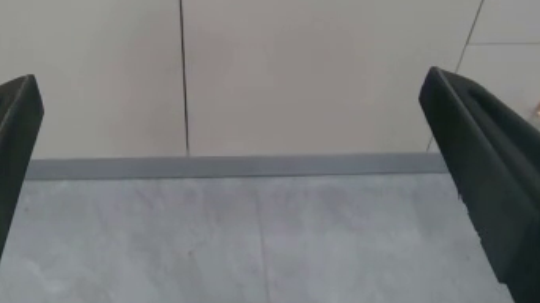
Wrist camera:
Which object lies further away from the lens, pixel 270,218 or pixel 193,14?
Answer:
pixel 270,218
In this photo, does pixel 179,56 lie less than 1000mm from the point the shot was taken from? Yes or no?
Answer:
yes
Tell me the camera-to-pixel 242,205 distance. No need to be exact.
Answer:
993mm
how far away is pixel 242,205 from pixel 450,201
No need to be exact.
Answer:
397mm
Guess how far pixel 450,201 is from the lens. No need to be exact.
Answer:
1042mm
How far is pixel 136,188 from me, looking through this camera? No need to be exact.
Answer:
990mm
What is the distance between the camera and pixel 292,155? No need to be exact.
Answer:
956mm
